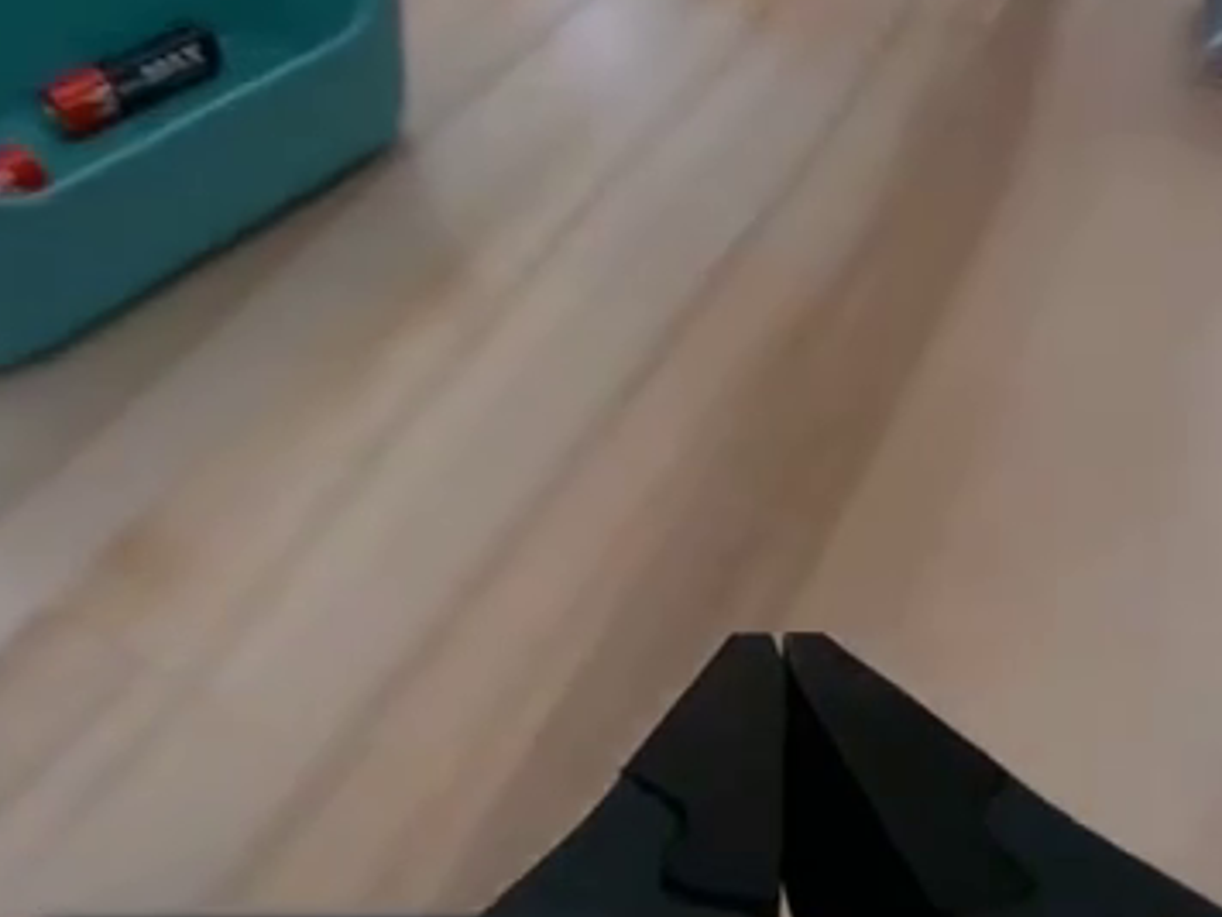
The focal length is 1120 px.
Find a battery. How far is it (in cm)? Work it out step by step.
Pixel: (173, 63)
Endpoints: (48, 119), (215, 38)
Size in the image = √((215 - 48)² + (119 - 38)²) = 186 px
Physical size ≈ 5.0 cm
Distance = focal length × physical size / size in the image = 1120 × 5.0 / 186 = 30.1 cm
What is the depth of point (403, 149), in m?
0.290
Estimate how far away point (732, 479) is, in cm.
21.0
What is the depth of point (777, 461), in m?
0.213
